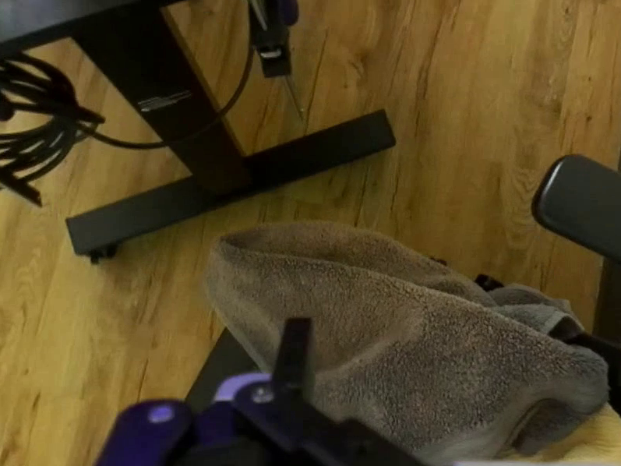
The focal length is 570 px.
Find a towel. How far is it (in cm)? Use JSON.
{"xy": [443, 361], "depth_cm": 46.0}
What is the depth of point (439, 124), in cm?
110.8
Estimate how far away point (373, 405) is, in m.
0.473
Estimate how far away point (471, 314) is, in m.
0.455
